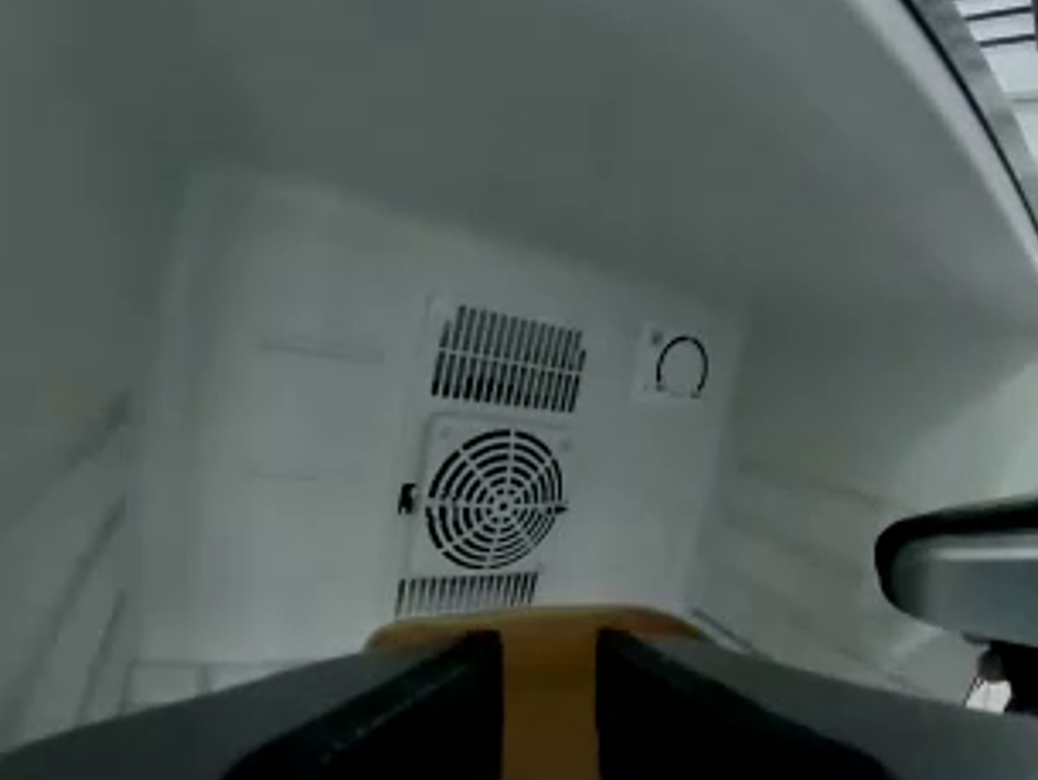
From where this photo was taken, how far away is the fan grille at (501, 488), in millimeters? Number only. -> 265
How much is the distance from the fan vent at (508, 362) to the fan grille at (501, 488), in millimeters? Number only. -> 67
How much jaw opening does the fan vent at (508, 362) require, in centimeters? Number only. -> 4.5
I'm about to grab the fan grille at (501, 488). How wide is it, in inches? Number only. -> 3.1
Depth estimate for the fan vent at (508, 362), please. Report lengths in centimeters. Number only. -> 27.2
